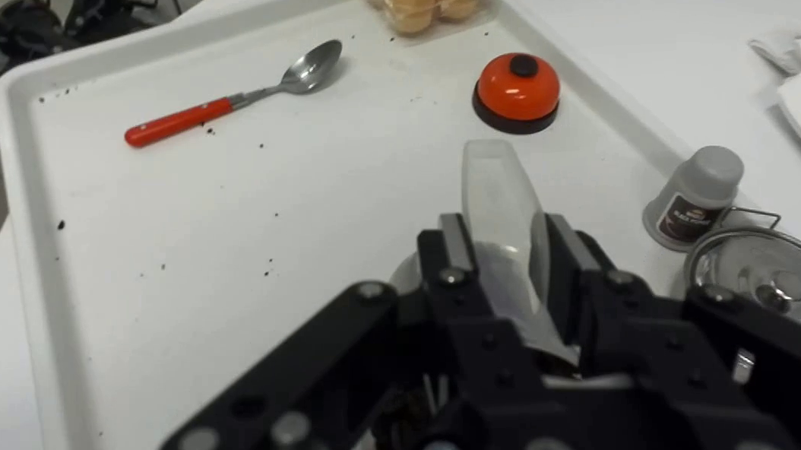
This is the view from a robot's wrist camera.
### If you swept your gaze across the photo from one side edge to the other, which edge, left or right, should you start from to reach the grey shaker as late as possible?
left

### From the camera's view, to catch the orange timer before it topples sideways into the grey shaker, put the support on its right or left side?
right

